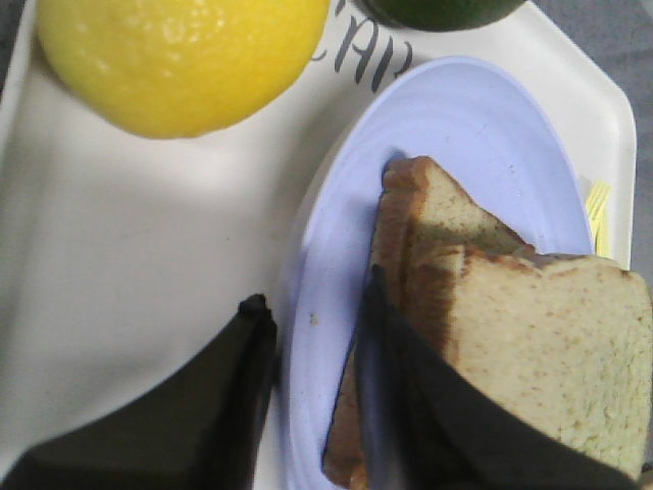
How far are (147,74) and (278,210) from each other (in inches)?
3.04

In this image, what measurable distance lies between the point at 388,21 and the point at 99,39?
0.140 metres

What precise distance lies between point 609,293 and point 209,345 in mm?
166

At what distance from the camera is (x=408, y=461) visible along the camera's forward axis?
0.267 ft

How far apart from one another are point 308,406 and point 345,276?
0.046 meters

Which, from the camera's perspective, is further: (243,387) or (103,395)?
(103,395)

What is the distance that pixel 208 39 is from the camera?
4.49 inches

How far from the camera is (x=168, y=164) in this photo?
0.155 meters

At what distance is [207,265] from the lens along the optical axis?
163 mm

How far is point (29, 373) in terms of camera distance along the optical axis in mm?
131

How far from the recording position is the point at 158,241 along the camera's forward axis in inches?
6.02

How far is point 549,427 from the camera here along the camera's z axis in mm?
176

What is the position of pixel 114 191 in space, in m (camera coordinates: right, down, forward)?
(-0.061, -0.009, 0.145)

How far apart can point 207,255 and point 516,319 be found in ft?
0.343

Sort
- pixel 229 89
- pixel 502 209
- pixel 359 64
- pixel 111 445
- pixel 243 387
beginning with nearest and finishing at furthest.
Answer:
pixel 111 445 → pixel 243 387 → pixel 229 89 → pixel 359 64 → pixel 502 209

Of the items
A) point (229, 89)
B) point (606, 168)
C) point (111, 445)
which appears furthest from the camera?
point (606, 168)

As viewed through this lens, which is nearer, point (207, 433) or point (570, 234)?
point (207, 433)

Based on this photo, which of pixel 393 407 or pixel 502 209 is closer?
pixel 393 407

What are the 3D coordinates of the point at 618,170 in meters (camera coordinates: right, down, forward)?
(0.208, -0.037, 0.360)

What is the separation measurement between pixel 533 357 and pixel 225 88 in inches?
5.24

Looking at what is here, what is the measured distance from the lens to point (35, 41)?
0.426ft

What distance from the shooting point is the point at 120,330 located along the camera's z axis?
0.146 meters

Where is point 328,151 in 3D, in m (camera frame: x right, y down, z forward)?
(0.000, -0.028, 0.196)
